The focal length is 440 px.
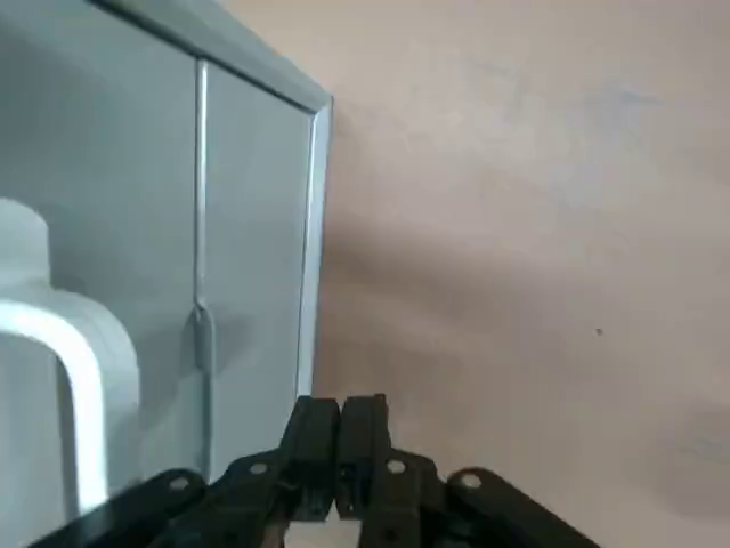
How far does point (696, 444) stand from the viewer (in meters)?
0.330

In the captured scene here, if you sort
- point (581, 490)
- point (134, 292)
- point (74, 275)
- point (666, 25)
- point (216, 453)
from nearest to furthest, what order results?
point (74, 275) < point (134, 292) < point (216, 453) < point (666, 25) < point (581, 490)

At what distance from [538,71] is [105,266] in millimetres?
289

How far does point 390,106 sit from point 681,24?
0.190 meters

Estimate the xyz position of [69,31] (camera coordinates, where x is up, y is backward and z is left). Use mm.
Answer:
(62, -109, 75)

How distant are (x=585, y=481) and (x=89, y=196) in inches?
15.23

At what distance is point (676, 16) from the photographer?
0.278m

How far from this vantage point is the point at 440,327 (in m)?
0.344

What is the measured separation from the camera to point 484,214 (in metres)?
0.321

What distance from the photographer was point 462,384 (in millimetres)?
351

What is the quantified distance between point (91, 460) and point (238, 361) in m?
0.151

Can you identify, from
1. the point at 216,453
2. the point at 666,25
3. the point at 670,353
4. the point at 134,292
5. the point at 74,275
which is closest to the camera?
the point at 74,275

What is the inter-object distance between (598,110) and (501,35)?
0.082 meters

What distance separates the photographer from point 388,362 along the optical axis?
35.7cm

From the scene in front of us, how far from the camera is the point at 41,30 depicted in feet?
0.336

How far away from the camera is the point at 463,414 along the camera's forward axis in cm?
35.6

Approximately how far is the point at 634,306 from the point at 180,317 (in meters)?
0.303

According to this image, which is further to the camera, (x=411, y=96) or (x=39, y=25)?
(x=411, y=96)

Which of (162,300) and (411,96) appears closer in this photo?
(162,300)

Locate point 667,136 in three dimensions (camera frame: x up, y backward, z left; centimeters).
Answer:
(9.5, -29.2, -20.0)

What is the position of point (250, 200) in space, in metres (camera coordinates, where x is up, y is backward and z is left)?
(0.040, -0.227, 0.061)

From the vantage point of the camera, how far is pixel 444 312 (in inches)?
13.42

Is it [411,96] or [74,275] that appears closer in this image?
[74,275]
